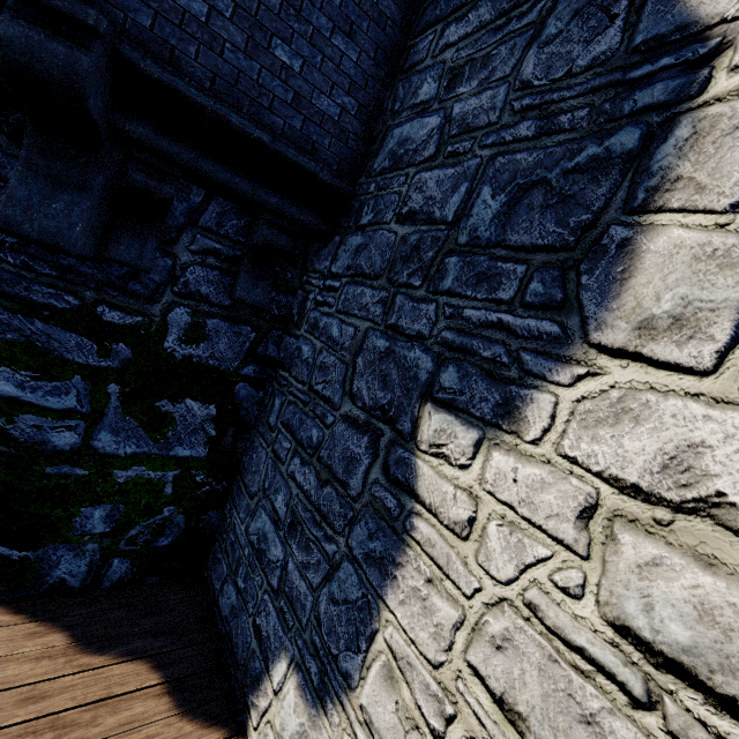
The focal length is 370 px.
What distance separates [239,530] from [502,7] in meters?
4.84

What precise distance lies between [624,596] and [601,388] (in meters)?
0.75

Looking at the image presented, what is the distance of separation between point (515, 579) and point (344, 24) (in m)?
4.04

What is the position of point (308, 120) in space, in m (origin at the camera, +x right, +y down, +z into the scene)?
(-0.50, -2.06, 3.06)

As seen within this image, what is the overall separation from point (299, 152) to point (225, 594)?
4.28 metres

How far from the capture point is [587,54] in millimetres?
1856

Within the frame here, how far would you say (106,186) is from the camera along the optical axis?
2.68 meters

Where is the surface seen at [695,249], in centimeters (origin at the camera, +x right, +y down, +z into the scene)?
(119, -44, 135)

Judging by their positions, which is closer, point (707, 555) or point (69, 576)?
point (707, 555)

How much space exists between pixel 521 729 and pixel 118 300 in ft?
12.4

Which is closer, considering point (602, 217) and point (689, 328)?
point (689, 328)

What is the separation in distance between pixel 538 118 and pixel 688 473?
1.88 meters

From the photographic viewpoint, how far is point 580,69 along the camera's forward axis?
187 centimetres

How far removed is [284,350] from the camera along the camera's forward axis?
12.9 feet

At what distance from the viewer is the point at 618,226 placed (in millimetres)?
1572

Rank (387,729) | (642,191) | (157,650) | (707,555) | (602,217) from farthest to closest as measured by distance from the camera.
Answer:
(157,650) → (387,729) → (602,217) → (642,191) → (707,555)

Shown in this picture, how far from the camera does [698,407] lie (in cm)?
125

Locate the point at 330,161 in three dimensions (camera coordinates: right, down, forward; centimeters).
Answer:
(-34, -184, 326)

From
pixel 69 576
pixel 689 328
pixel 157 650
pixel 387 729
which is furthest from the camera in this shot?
pixel 69 576

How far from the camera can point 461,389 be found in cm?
203

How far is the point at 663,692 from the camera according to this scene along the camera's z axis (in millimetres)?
1176

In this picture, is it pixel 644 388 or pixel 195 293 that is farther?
pixel 195 293

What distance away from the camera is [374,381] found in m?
2.63
